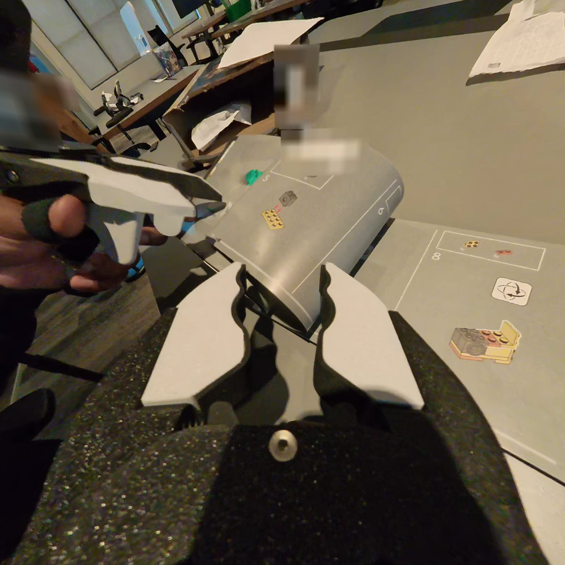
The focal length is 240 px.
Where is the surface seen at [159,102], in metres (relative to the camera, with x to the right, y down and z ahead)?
(-0.739, -1.084, 1.430)

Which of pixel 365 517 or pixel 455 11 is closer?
pixel 365 517

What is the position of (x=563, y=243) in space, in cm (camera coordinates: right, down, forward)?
(17.7, -2.4, 14.9)

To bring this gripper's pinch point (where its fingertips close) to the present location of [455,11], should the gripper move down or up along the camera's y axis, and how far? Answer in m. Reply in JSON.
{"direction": "up", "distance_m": 0.454}

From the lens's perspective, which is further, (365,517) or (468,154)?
(468,154)

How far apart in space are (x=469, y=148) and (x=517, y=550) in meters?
0.284

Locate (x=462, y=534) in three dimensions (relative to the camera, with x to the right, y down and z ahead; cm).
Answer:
(3.0, 4.2, 3.9)

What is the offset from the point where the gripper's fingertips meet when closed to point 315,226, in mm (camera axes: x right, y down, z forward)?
(21, -26, 8)

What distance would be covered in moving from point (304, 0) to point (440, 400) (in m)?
2.895

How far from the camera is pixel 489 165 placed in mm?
202

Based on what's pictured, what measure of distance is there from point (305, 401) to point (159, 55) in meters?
2.326

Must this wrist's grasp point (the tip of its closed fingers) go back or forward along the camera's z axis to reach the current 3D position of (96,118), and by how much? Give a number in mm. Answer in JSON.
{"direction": "forward", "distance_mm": 1842}

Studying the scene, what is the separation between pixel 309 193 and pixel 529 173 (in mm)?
178

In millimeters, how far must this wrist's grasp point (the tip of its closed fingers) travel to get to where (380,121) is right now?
281

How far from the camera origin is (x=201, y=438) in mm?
50

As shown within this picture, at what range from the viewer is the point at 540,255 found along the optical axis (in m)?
0.148

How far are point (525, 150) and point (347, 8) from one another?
2973mm

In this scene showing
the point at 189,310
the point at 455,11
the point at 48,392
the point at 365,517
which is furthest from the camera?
the point at 455,11

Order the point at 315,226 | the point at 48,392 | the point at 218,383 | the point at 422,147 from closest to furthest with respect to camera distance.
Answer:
1. the point at 218,383
2. the point at 315,226
3. the point at 422,147
4. the point at 48,392

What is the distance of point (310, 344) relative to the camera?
173 millimetres

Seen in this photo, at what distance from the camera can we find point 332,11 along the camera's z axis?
1.861 metres

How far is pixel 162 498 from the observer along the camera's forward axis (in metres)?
0.042

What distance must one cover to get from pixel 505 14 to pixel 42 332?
2.769 meters

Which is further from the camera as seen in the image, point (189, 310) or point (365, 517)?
point (189, 310)

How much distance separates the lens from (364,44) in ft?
1.567

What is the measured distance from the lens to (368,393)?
0.210ft

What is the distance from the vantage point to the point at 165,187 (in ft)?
0.478
